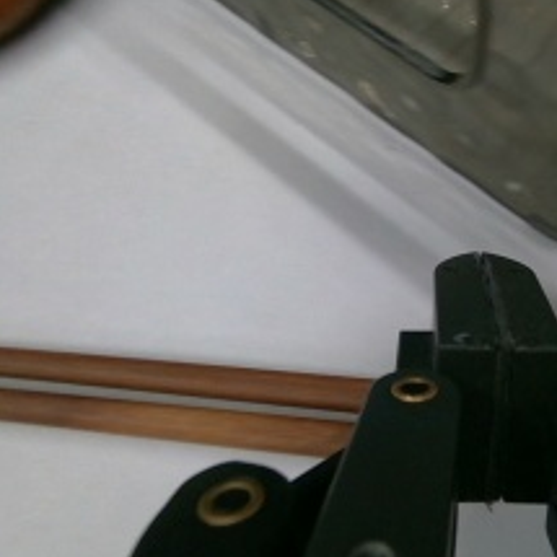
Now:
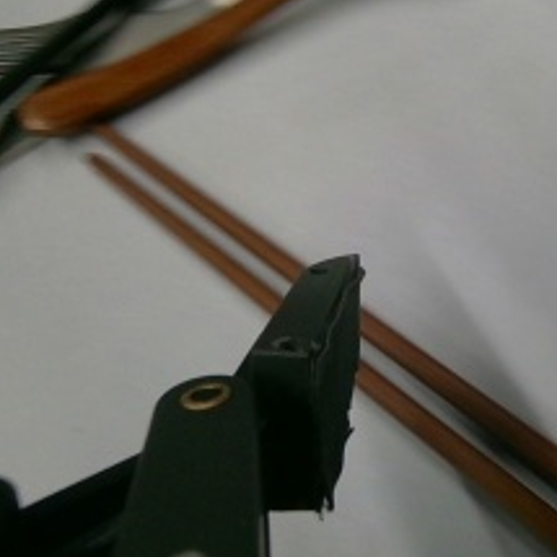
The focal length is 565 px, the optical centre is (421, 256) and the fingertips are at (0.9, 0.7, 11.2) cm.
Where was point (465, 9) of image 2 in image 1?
[9, 92]
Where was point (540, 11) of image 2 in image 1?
[97, 77]
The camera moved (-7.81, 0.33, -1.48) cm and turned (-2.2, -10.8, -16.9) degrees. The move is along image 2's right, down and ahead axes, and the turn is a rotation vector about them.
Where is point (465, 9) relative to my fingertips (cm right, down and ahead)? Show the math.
Match in image 1: (9, 92)
Lens distortion: small
With the camera's turn undone = (9, 92) rotated by (2.2, 10.8, 16.9) degrees = (208, -3)
Disparity in x = 208 - 465 = -257 px
Pixels from centre = 208 - 421 = -213 px
Depth = (focal length * move right - pixels from centre * move ahead) / disparity = (565 * (-7.81) - (-213) * (-1.48)) / (-257) = (-4412.65 - 315.24) / (-257) = -4727.89 / (-257) = 18.4 cm
Right of the camera = (x - centre x) * depth / focal length = (465 - 421) * 18.4 / 565 = 1.4 cm
Down from the camera = (y - centre y) * depth / focal length = (9 - 256) * 18.4 / 565 = -8.0 cm
From the fingertips = (right, down, depth) - fingertips = (1.4, -8.0, 18.4) - (0.9, 0.7, 11.2) = (0.5, -8.7, 7.2) cm
Is that point where the fingertips would close? no
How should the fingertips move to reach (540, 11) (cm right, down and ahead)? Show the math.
Match in image 1: (97, 77)
Lens distortion: small
With the camera's turn undone = (97, 77) rotated by (2.2, 10.8, 16.9) degrees = (284, 1)
Disparity in x = 284 - 540 = -256 px
Pixels from centre = 284 - 421 = -137 px
Depth = (focal length * move right - pixels from centre * move ahead) / disparity = (565 * (-7.81) - (-137) * (-1.48)) / (-256) = (-4412.65 - 202.76) / (-256) = -4615.41 / (-256) = 18.0 cm
Right of the camera = (x - centre x) * depth / focal length = (540 - 421) * 18.0 / 565 = 3.8 cm
Down from the camera = (y - centre y) * depth / focal length = (11 - 256) * 18.0 / 565 = -7.8 cm
From the fingertips = (right, down, depth) - fingertips = (3.8, -7.8, 18.0) - (0.9, 0.7, 11.2) = (2.9, -8.5, 6.8) cm
Is that point where the fingertips would close? no
